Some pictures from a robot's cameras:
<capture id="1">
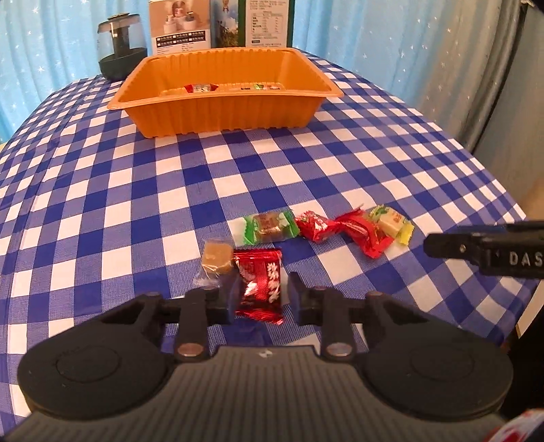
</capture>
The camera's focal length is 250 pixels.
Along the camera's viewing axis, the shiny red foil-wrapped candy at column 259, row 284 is 14.6cm out.
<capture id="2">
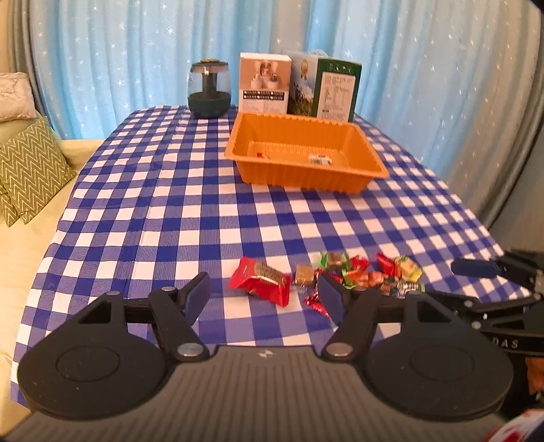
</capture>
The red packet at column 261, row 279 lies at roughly 25.4cm from the camera.
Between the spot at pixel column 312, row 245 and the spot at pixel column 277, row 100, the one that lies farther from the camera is the spot at pixel column 277, row 100.
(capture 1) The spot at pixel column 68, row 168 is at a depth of 24.9cm.
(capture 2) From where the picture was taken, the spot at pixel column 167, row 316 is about 7.5cm away.
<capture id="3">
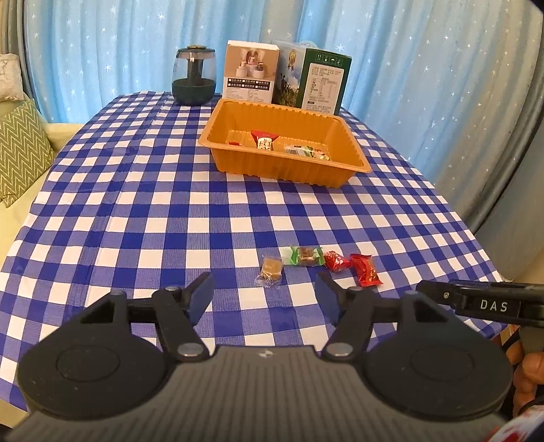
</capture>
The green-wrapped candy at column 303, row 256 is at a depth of 29.0cm.
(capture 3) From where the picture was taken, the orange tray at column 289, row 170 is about 39.8cm away.
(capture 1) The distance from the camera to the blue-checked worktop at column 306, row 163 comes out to 26.7cm.
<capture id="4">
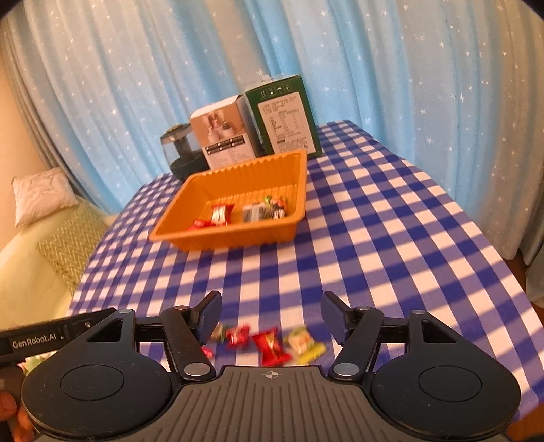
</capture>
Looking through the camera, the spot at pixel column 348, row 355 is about 6.3cm away.
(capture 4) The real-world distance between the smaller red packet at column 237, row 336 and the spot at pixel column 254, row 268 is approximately 12.3cm.
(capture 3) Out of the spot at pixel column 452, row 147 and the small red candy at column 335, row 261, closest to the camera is the small red candy at column 335, row 261.
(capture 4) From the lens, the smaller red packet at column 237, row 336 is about 27.1cm away.
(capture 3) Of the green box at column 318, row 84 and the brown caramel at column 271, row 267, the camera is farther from the green box.
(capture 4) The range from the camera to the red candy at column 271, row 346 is 25.3cm.
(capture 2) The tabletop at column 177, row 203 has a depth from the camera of 38.1cm.
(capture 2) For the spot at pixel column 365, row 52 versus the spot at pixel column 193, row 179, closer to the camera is the spot at pixel column 193, row 179.
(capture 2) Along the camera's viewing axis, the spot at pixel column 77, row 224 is 32.3cm out.
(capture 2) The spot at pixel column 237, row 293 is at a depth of 27.4cm.
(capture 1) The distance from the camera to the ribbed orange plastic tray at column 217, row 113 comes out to 27.2cm.
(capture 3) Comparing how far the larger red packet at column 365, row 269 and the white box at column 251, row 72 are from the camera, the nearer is the larger red packet.
